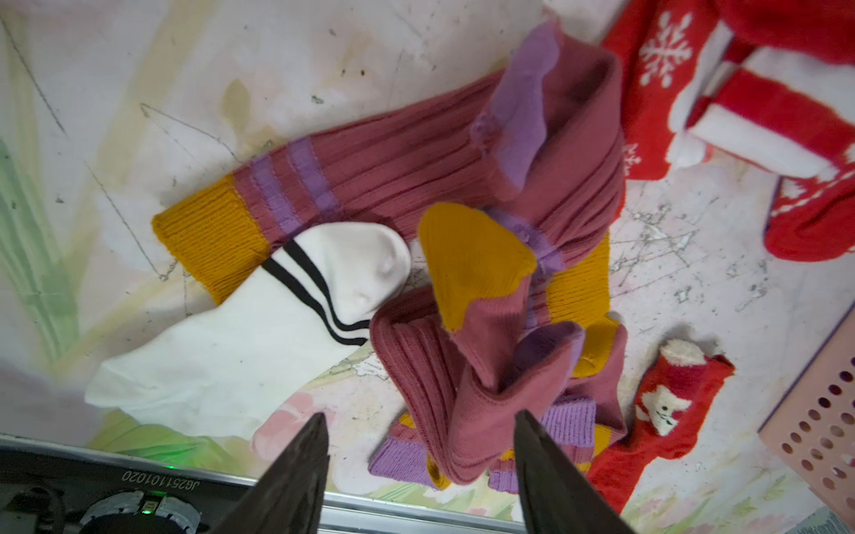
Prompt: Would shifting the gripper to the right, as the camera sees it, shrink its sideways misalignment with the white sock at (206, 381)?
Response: no

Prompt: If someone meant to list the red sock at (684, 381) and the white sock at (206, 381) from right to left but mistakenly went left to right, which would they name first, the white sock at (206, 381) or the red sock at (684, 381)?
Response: the white sock

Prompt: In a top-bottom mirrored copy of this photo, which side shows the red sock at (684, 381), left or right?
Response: right

